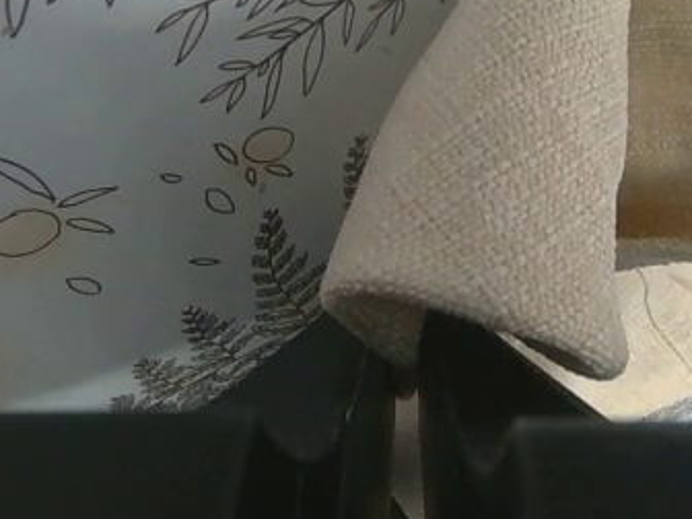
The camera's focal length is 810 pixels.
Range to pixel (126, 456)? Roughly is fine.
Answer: Somewhere near 3 centimeters.
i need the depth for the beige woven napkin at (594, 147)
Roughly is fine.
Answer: The beige woven napkin at (594, 147) sits about 9 centimeters away.
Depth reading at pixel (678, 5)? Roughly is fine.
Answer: Approximately 11 centimeters.
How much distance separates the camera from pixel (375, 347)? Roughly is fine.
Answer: Close to 10 centimeters.
